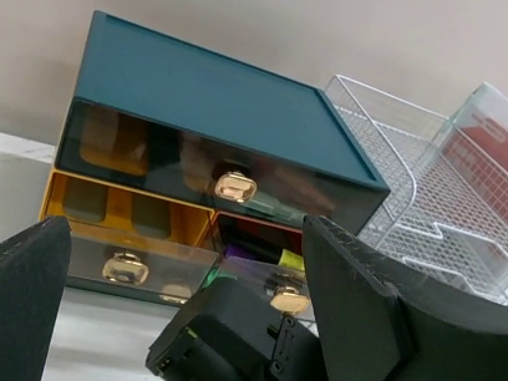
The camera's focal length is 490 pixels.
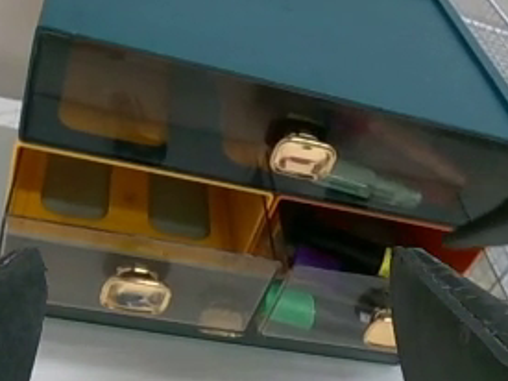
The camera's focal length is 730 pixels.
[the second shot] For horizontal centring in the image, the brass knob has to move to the right.
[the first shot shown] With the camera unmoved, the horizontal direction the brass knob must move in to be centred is right.
